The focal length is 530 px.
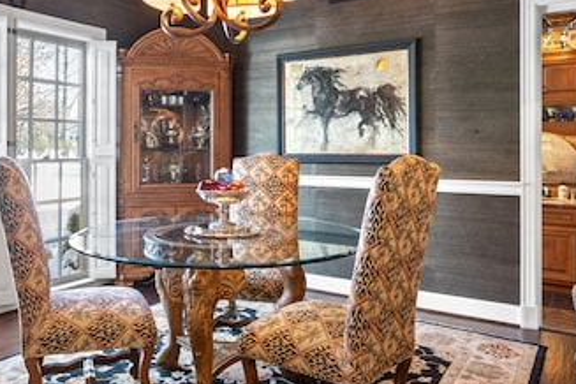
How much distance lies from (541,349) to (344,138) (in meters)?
2.03

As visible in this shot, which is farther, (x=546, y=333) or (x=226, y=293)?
(x=546, y=333)

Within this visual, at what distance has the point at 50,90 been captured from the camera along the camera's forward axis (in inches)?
160

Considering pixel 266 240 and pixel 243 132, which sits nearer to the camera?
pixel 266 240

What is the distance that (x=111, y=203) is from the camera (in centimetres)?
434

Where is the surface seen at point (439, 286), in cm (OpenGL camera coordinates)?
(111, -69, -422)

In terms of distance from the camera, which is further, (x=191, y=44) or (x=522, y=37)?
(x=191, y=44)

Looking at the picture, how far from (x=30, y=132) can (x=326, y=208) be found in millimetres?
2514

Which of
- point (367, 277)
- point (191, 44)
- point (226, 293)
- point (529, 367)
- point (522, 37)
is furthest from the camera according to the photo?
point (191, 44)

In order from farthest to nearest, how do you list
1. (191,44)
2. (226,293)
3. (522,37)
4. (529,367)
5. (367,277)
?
(191,44)
(522,37)
(529,367)
(226,293)
(367,277)

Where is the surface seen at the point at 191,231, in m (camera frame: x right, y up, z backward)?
(-0.49, -0.19, -2.60)

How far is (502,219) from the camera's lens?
3959 millimetres

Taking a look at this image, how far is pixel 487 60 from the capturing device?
3.91m

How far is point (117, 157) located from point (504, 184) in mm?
3007

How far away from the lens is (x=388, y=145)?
433cm

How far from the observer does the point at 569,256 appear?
4794 millimetres

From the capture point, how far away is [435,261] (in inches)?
166

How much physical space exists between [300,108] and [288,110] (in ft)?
0.43

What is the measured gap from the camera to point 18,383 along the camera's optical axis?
2643 millimetres

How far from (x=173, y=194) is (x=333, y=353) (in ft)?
9.60

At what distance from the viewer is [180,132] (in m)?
4.67

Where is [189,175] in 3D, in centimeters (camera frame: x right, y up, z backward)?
(-91, 16, -474)

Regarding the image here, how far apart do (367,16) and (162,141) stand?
2.04 meters
